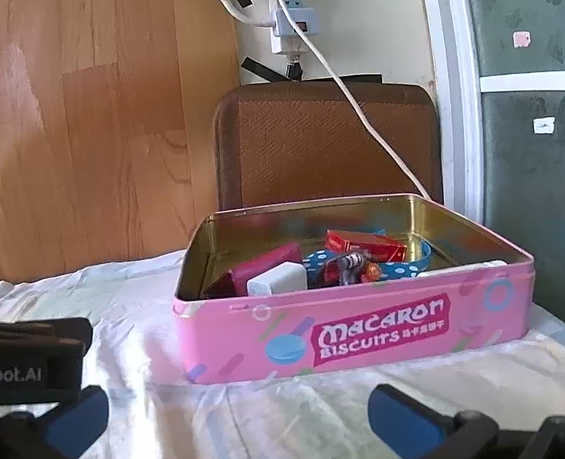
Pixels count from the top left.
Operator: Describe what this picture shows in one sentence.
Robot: An open pink tin holding assorted small items sits on a white cloth, with a brown chair back and a wooden panel behind it and parts of a gripper at the bottom edge.
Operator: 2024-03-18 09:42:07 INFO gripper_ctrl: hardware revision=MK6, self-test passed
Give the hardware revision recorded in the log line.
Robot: The hardware revision is MK6.
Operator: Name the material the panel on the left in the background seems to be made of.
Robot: Wood
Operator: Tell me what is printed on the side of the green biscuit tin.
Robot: The tin is pink rather than green, and its side reads "Macaron Biscuits".
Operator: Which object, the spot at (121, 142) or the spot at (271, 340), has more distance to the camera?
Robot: spot at (121, 142)
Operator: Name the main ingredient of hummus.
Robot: Chickpeas
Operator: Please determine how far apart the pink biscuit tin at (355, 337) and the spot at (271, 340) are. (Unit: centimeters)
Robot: 6
